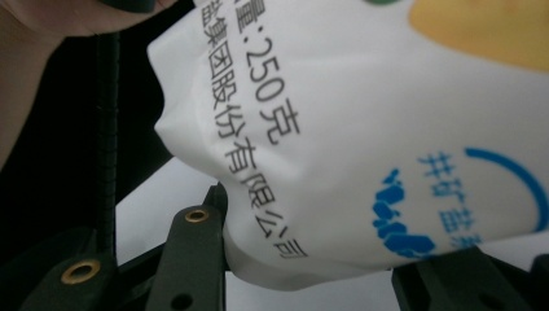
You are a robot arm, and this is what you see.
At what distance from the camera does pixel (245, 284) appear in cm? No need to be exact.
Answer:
The camera is 18 centimetres from pixel (245, 284).
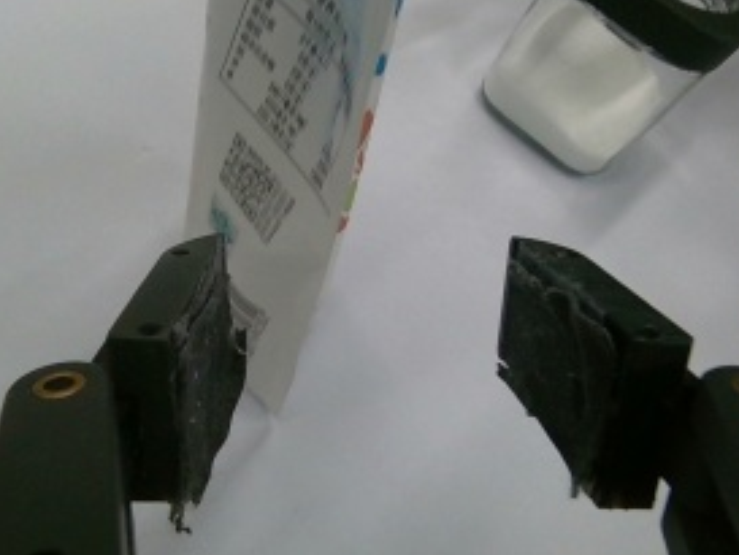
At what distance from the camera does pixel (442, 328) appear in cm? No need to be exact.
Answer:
The camera is 22 centimetres from pixel (442, 328).
